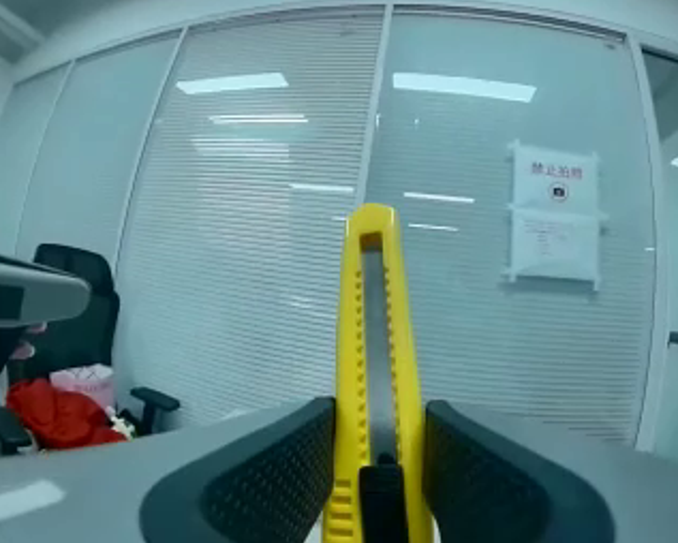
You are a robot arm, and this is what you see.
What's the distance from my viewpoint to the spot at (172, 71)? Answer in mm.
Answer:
1368 millimetres
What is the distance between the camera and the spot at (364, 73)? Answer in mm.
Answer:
1106 millimetres
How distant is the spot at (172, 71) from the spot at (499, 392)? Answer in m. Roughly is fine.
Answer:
1.95 metres
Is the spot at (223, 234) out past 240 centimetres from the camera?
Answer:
no
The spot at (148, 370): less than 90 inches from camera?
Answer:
yes
